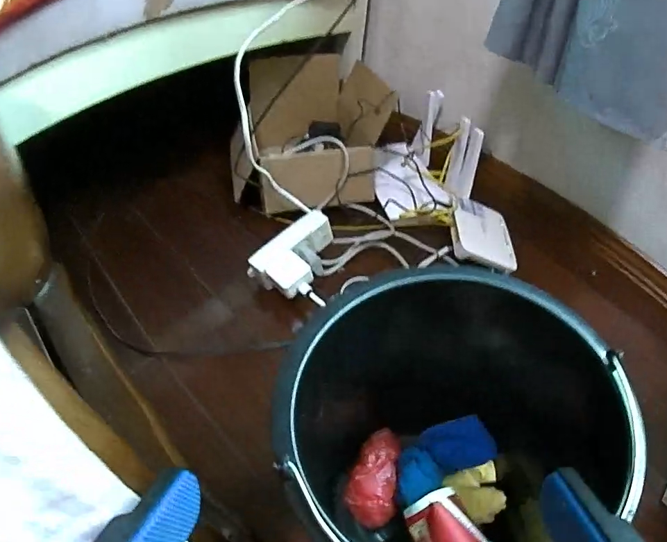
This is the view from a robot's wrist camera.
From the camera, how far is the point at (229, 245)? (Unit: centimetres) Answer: about 69.0 centimetres
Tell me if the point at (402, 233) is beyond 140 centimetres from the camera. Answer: no
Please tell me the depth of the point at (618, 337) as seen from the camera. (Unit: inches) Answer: about 22.8 inches
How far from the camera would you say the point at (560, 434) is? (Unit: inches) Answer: about 12.0 inches
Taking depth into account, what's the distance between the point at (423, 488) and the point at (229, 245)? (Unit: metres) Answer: about 0.490 metres
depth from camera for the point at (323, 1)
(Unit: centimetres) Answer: about 71.8 centimetres
